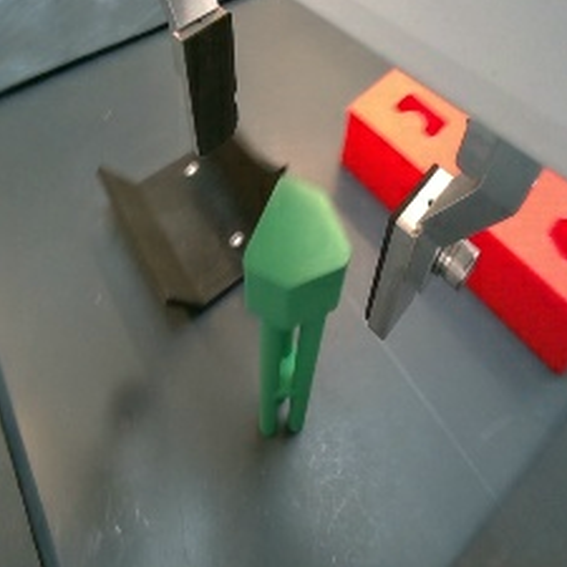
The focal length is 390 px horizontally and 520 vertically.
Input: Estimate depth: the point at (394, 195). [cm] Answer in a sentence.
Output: The estimated depth of the point at (394, 195) from the camera is 35.2 cm.
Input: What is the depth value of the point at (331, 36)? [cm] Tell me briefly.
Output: The point at (331, 36) is at a depth of 48.0 cm.
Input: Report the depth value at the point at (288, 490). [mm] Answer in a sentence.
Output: The range from the camera to the point at (288, 490) is 257 mm.
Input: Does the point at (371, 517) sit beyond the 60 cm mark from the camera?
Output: No
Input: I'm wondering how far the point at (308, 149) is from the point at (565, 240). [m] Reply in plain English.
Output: Straight-line distance, the point at (565, 240) to the point at (308, 149): 0.226 m.
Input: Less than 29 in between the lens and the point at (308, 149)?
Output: Yes
